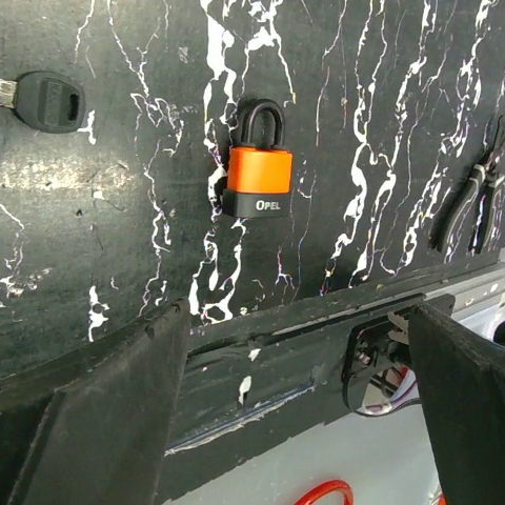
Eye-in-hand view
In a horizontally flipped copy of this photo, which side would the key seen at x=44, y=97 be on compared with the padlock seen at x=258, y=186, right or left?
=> right
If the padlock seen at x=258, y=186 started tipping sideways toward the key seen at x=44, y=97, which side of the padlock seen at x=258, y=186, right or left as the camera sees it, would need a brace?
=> left
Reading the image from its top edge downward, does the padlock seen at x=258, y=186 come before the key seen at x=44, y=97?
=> no
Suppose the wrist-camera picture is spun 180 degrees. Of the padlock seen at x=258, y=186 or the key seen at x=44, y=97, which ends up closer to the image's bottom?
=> the key
